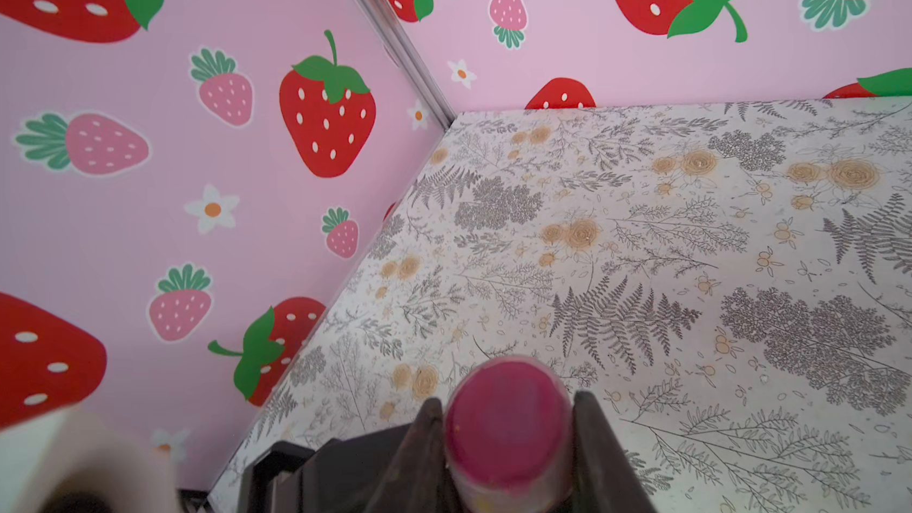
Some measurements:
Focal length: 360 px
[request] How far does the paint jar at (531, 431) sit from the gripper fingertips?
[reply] around 0.4 inches
